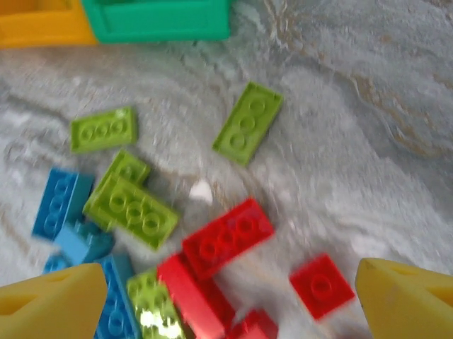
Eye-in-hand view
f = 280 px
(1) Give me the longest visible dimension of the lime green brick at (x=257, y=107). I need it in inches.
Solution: ~2.5 inches.
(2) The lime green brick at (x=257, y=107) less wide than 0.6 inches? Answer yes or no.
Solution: No.
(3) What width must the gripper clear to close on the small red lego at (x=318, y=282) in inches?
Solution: ~1.2 inches.
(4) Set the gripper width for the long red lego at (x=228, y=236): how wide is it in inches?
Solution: ~1.2 inches.
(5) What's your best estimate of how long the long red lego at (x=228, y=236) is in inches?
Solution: ~2.6 inches.
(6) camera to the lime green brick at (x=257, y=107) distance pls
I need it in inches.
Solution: ~8.7 inches.
